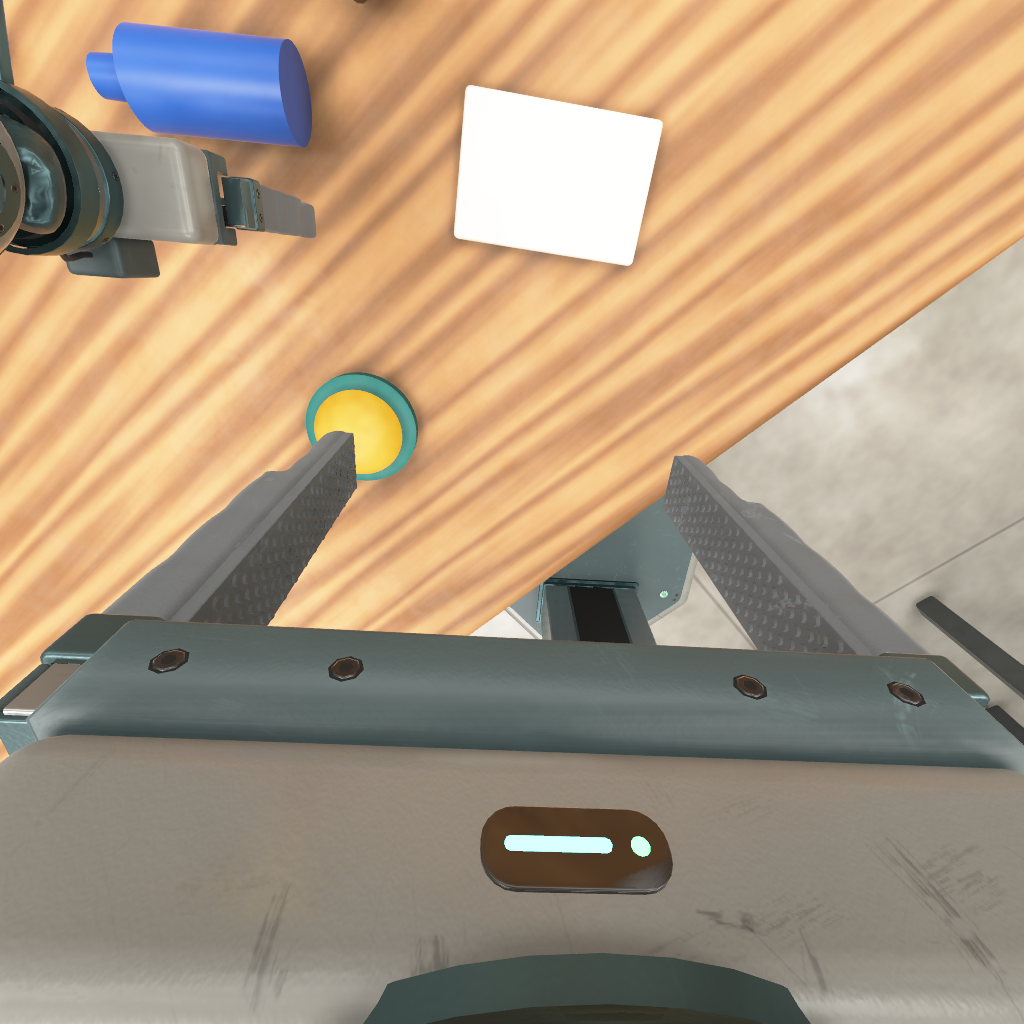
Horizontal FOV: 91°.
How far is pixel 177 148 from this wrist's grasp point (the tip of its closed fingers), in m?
0.244

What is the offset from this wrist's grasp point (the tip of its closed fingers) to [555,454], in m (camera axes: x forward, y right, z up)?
(0.392, 0.051, 0.052)

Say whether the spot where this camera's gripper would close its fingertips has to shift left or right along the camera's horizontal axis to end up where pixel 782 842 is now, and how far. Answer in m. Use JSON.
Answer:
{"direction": "right", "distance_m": 0.027}

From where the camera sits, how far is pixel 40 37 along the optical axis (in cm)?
42.9

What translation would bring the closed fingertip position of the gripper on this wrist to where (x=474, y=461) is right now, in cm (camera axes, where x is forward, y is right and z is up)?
(39.5, -4.6, 4.4)

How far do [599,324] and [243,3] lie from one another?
1.336ft

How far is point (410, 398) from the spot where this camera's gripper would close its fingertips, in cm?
39.5

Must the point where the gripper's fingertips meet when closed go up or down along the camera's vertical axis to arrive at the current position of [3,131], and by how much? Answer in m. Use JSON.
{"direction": "up", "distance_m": 0.128}

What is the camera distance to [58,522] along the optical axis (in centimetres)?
63.0

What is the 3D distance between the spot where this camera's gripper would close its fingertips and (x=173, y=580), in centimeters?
13.0

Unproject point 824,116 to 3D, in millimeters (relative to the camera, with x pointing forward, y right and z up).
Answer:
(461, 286, 363)

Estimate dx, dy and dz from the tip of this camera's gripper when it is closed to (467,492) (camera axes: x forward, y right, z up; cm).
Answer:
(41.2, -5.6, 0.7)

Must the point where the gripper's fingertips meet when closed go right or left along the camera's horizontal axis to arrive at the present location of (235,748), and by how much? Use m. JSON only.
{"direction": "left", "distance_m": 0.033}

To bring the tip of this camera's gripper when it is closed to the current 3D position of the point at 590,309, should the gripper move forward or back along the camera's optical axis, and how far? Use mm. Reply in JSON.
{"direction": "forward", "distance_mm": 322}

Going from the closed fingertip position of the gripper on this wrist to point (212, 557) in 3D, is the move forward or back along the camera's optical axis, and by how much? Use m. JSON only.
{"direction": "back", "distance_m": 0.096}

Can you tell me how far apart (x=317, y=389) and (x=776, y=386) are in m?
0.517

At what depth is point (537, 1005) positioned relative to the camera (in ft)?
0.119

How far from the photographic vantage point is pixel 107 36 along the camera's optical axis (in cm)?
42.9

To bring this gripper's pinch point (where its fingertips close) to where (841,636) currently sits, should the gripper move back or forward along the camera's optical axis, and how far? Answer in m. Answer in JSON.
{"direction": "back", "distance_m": 0.102}

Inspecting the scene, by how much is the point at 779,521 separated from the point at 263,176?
55.3 centimetres
